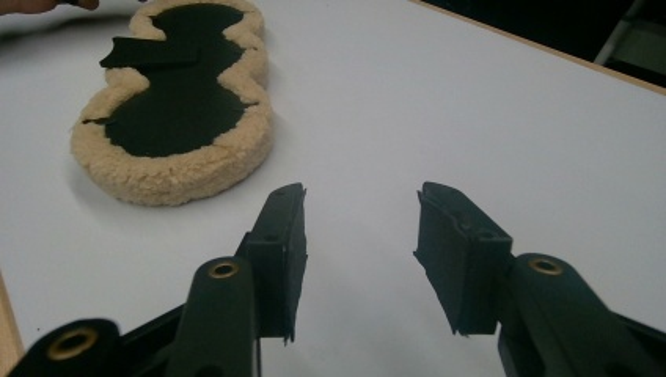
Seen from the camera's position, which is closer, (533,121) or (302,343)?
(302,343)

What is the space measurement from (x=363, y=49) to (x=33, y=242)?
32.8cm

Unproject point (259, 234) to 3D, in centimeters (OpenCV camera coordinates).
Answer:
(-1.6, 1.0, 7.6)

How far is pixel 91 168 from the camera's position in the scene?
204mm

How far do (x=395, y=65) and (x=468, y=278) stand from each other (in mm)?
318

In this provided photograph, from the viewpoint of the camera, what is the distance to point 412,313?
0.572ft

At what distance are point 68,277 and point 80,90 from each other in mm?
191

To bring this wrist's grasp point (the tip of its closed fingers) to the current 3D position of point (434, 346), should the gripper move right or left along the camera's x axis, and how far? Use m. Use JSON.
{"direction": "right", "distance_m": 0.040}

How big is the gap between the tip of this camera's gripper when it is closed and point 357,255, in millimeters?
89

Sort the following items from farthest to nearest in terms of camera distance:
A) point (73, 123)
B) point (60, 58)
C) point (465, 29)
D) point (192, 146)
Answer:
point (465, 29)
point (60, 58)
point (73, 123)
point (192, 146)

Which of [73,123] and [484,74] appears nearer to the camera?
[73,123]

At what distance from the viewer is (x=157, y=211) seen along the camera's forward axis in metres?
0.208

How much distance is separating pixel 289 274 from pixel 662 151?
0.350m

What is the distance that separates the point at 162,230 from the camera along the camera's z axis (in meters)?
0.199

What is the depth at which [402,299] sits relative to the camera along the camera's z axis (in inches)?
7.05

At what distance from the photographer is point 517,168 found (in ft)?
0.835

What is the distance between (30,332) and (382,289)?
168 millimetres

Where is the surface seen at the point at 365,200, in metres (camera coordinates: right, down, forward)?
(0.021, 0.008, 0.224)

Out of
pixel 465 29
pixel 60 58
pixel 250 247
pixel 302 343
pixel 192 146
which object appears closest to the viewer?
pixel 250 247

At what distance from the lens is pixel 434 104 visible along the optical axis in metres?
0.307

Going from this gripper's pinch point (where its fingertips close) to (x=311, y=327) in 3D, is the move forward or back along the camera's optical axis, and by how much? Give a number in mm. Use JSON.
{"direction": "forward", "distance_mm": 54}

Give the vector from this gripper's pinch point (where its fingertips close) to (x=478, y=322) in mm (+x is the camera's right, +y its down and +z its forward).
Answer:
(24, 24, -36)

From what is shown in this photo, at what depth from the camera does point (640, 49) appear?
139.3cm

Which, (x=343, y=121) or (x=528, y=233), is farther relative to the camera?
(x=343, y=121)

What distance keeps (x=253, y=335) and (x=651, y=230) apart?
10.92 inches

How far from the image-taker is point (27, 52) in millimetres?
326

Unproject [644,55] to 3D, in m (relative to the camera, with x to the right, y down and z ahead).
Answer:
(1.283, -0.544, 1.396)
